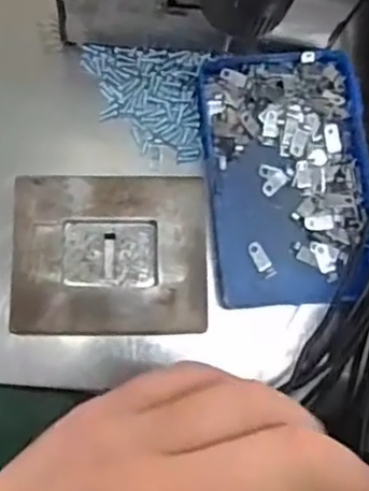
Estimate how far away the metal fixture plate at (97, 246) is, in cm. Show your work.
Edges: (12, 256), (207, 256)
Actual size ≈ 8.2 cm
Size in the image = 207 − 12 = 195 px
Focal length ≈ 680 px
Depth = focal length × actual size ÷ size in the image = 680 × 8.2 ÷ 195 = 28.6 cm
